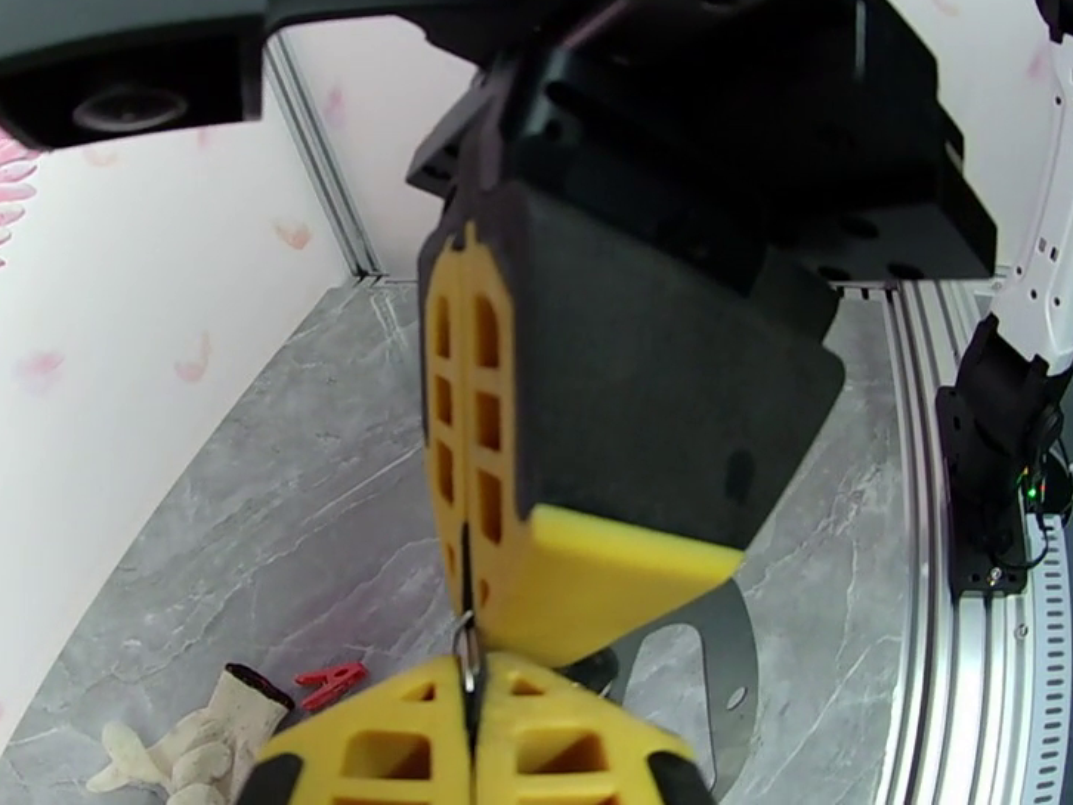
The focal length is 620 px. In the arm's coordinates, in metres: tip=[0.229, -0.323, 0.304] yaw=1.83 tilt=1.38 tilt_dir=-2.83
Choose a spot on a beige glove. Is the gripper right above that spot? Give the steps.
Beige glove: at (203, 759)
Spot straight below the gripper: (494, 673)
Error right in the picture ≈ -0.279 m
Error up in the picture ≈ 0.051 m (measured in the arm's xy plane; from this camera angle, the point appears below the landing spot)
Picture right, in the arm's axes = (cos(yaw), sin(yaw)) = (cos(1.83), sin(1.83)) = (-0.256, 0.967)
Picture up, in the arm's axes = (-sin(yaw), cos(yaw)) = (-0.967, -0.256)
Move = error right × picture right + error up × picture up = -0.279 × (-0.256, 0.967) + 0.051 × (-0.967, -0.256) = (0.022, -0.283) m
New position = tip + move = (0.229, -0.323) + (0.022, -0.283) = (0.251, -0.606) m
Distance to move = √(0.022² + (-0.283)²) = 0.284 m
Lined up (within 0.02 m)? 0.284 ≥ 0.02, so no
